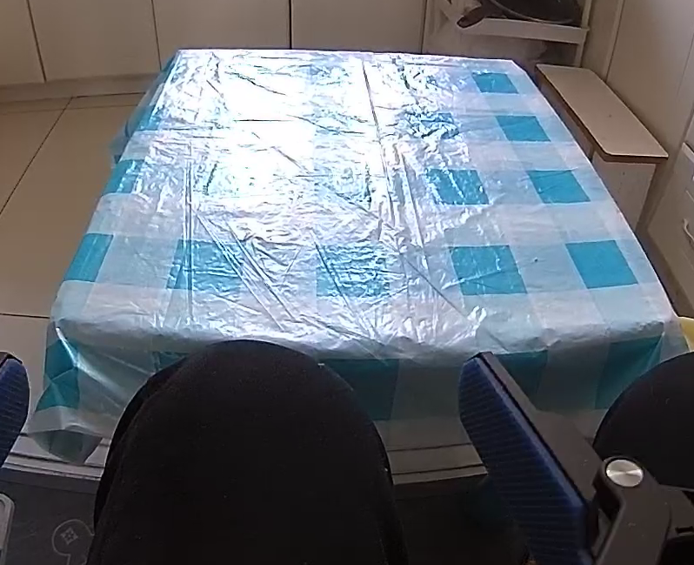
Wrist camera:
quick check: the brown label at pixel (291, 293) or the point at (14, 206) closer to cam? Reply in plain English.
I'd need a view that shows the brown label, and this one doesn't.
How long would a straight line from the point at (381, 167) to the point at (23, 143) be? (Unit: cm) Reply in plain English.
116.0 centimeters
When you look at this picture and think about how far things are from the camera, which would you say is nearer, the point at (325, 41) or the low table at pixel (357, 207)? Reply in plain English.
The low table at pixel (357, 207) is nearer.
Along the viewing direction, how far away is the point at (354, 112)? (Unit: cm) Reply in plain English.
The depth is 57.3 centimeters.
